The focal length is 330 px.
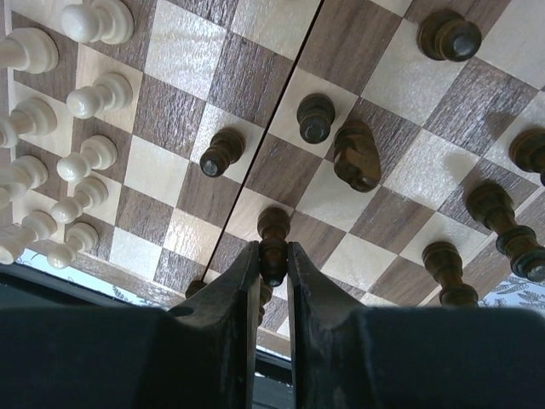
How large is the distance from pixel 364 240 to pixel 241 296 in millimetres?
101

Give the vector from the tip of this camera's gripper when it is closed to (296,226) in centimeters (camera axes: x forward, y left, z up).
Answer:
(2.3, -1.3, 1.0)

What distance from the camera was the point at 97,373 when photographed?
0.030 meters

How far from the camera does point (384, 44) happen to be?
0.407 ft

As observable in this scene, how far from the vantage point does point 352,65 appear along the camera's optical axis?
0.129m

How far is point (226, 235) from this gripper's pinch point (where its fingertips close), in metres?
0.042

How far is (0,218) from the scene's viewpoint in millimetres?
205

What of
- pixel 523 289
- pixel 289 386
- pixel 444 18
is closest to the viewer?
pixel 444 18

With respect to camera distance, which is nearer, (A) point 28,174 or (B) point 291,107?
(B) point 291,107

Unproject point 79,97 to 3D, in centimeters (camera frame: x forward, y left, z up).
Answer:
(12.6, 7.5, 4.2)

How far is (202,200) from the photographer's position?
0.173 metres

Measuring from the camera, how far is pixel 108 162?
16.2 cm

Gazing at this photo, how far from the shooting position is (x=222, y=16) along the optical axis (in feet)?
0.417

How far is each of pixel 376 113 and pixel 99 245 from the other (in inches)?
6.89

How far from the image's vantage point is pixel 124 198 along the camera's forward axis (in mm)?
180

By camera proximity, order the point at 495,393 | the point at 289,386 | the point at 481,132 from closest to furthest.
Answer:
the point at 495,393, the point at 481,132, the point at 289,386

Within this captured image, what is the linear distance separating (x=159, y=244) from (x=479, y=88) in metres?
0.174

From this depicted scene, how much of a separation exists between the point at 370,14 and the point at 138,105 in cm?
10.5

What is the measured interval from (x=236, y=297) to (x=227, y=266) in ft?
0.363

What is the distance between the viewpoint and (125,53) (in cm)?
14.0

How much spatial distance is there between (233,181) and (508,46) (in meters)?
0.123

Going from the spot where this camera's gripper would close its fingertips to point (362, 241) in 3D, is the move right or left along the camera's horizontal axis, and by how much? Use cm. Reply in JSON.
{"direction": "right", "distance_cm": 4.6}

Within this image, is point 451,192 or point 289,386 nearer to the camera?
point 451,192

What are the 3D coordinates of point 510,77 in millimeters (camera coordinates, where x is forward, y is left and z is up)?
(124, -88, 49)

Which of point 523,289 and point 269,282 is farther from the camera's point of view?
point 523,289

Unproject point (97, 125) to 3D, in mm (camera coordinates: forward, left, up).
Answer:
(160, 86, 40)

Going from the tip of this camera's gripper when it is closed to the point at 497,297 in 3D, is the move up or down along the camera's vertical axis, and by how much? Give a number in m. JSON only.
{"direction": "down", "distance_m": 0.037}
